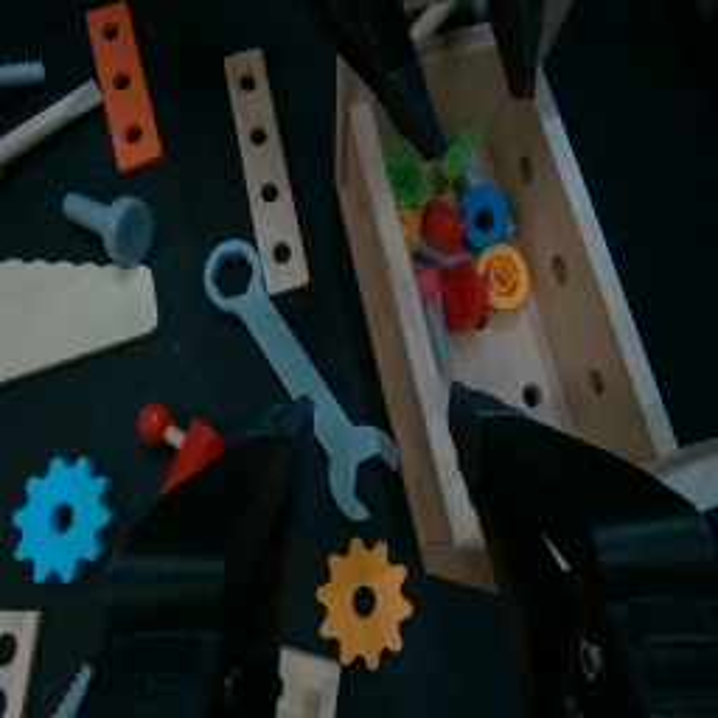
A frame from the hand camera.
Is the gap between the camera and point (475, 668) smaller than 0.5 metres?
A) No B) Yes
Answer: B)
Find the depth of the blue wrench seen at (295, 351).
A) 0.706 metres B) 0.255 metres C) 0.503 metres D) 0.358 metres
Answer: B)
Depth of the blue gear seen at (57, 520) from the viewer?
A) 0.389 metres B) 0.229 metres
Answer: B)
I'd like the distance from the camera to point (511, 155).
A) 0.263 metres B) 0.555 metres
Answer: A)
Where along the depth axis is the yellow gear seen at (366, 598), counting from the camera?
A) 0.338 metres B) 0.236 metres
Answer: B)
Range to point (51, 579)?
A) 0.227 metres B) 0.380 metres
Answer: A)
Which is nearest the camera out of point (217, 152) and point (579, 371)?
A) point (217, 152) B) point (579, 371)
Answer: B)
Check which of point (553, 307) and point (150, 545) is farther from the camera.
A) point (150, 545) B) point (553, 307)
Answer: B)
